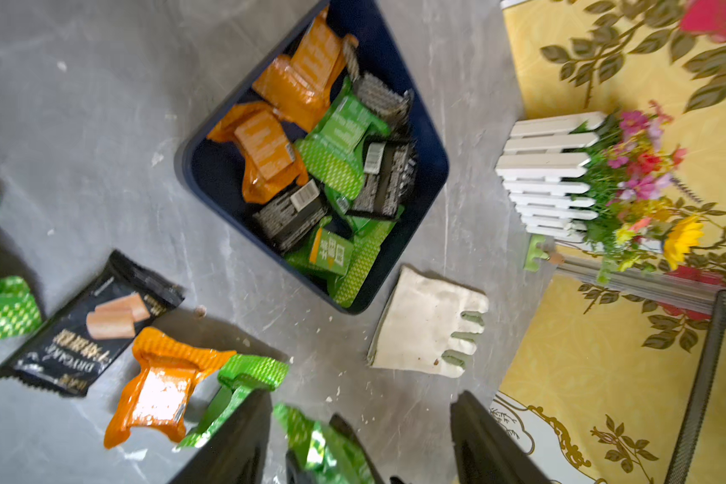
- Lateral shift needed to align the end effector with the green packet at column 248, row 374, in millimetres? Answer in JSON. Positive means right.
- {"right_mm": -96}
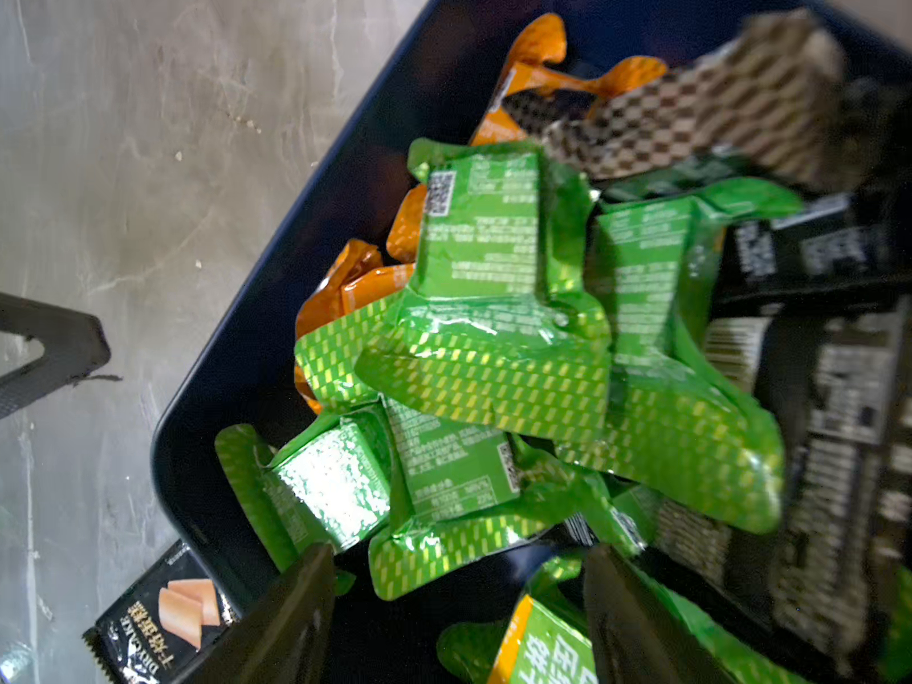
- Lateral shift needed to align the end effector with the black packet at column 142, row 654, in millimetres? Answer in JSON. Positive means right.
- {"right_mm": -141}
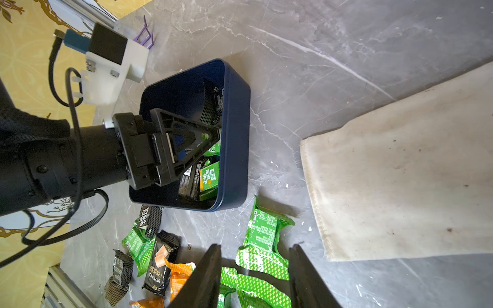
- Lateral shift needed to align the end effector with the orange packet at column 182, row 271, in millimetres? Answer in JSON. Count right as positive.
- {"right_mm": -103}
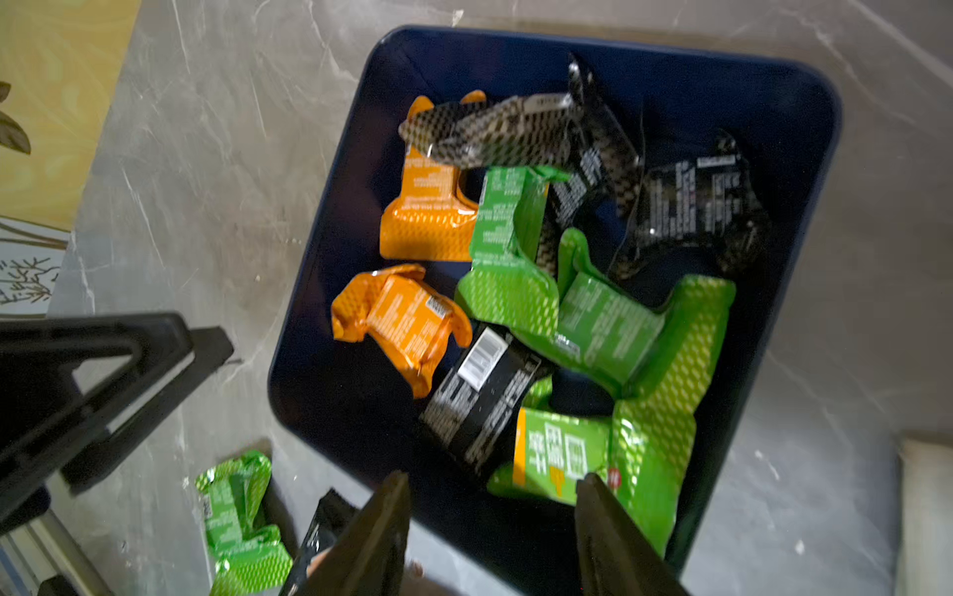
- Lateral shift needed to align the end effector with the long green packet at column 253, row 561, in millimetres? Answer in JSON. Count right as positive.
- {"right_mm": -154}
